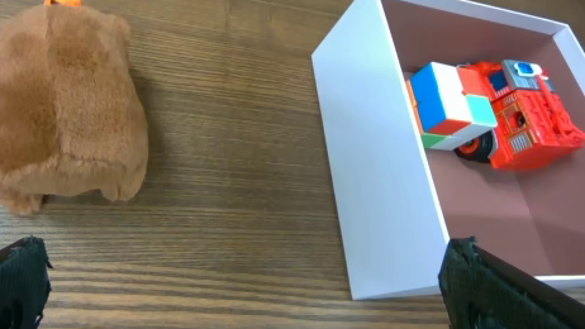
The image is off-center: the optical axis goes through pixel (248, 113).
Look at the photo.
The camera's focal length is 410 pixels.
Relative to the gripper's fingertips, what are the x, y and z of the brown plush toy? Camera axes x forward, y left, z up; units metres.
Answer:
0.078, 0.077, 0.029
